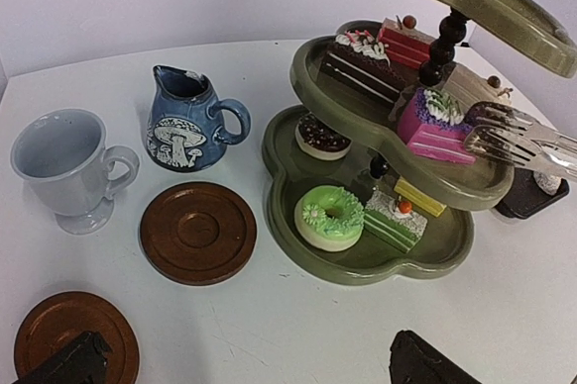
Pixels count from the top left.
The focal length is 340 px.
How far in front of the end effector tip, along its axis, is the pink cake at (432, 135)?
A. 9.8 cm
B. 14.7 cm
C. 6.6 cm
B
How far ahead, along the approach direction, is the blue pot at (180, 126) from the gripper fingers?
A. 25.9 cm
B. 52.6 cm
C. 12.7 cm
A
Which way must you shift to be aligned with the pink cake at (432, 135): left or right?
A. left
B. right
B
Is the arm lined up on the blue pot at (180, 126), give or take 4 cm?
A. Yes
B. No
B
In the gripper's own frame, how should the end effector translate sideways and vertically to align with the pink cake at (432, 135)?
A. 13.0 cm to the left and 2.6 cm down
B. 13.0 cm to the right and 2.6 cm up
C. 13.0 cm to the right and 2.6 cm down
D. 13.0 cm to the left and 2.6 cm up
B
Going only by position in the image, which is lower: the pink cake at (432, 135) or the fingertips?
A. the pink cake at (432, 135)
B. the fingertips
B
